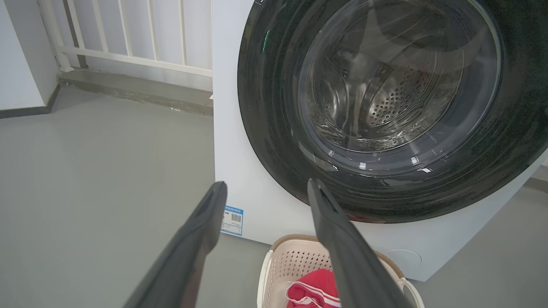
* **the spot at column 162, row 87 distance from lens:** 120.5 cm
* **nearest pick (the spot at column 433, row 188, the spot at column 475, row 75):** the spot at column 475, row 75
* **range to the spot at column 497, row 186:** 30.6 cm
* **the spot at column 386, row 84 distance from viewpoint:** 33.4 cm
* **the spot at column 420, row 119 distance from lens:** 35.0 cm
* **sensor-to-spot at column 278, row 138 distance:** 36.0 cm
